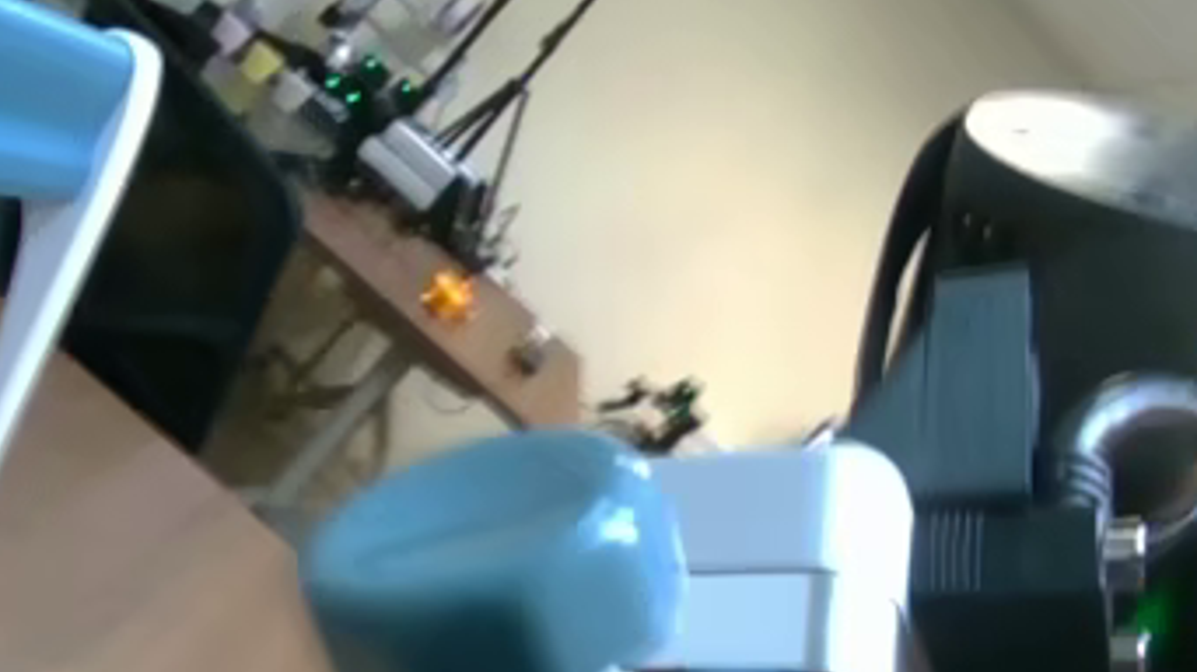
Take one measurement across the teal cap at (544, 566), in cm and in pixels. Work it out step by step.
Real size ≈ 2.0 cm
Edges: (328, 644), (674, 520)
Size in the image = √((674 − 328)² + (644 − 520)²) = 368 px
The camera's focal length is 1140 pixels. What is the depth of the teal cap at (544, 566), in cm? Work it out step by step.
Distance from the camera = focal length × real size ÷ size in the image = 1140 × 2.0 ÷ 368 = 6.2 cm
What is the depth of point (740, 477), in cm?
10.7
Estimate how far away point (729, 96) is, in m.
3.954
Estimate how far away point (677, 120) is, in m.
3.922
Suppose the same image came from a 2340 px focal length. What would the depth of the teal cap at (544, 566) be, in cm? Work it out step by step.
Distance from the camera = focal length × real size ÷ size in the image = 2340 × 2.0 ÷ 368 = 12.7 cm
